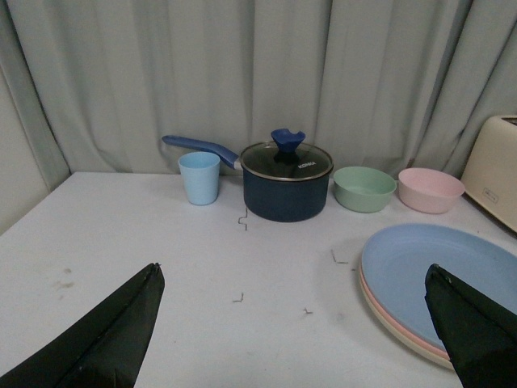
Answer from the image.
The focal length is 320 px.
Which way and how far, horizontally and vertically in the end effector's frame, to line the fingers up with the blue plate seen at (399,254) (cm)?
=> Right: 20.3 cm and down: 24.4 cm.
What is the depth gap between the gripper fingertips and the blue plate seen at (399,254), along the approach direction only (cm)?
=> 29.8 cm.
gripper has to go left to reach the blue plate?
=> No.
